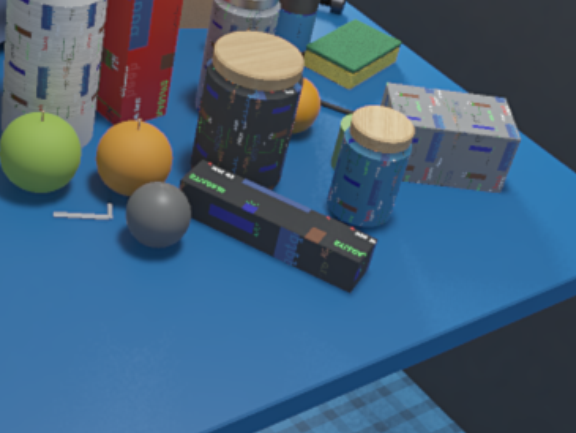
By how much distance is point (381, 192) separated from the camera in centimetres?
106.1

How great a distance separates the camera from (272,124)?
1.04 meters

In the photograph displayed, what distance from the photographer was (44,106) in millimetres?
1053

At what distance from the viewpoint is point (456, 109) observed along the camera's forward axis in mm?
1164

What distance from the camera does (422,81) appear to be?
133.4cm

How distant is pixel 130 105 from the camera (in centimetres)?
113.1

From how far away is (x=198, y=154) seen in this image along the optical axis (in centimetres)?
108.3

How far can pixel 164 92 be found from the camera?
1156 mm

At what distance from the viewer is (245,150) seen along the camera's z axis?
3.453 ft
